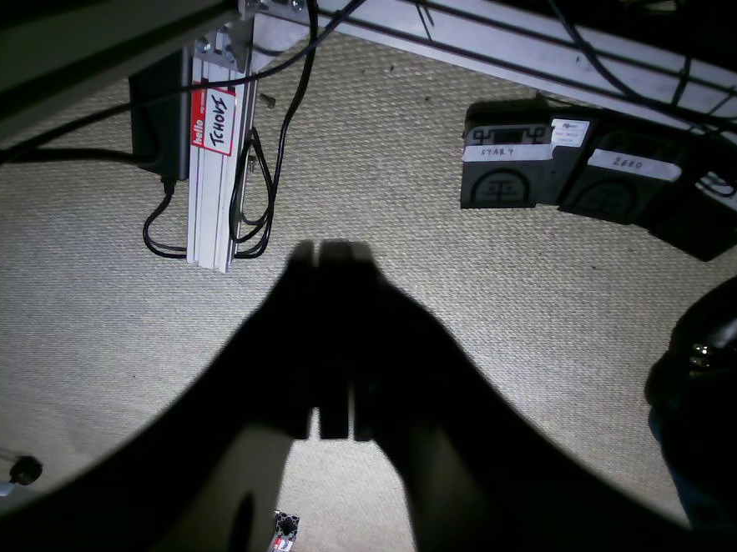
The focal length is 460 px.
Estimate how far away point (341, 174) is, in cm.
61.3
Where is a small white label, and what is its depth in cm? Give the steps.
Pixel: (618, 161)
Endpoints: (591, 156), (680, 174)
Span in pixels = √((680 - 591)² + (174 - 156)²) = 91 px
Actual span ≈ 10.1 cm
Depth = focal length · actual span / span in pixels = 460 · 10.1 / 91 = 51.1 cm
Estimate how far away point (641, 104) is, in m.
0.449
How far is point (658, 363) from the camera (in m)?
0.733
